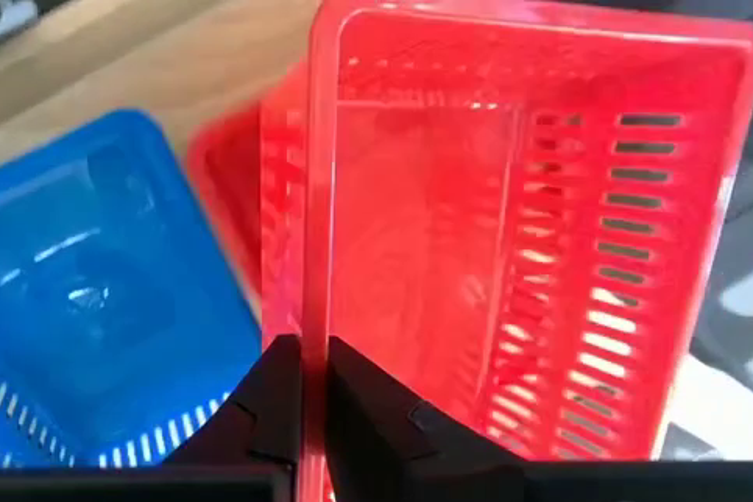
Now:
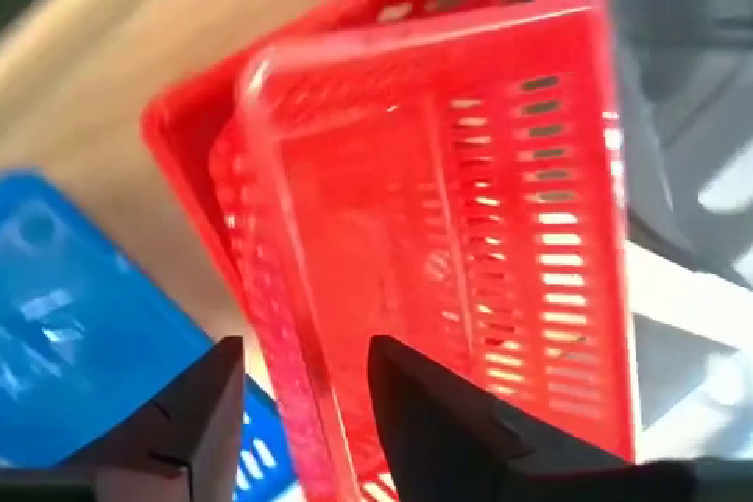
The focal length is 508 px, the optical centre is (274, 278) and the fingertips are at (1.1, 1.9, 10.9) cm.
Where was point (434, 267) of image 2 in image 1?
[468, 289]
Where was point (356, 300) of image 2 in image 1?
[372, 306]
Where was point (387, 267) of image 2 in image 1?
[417, 275]
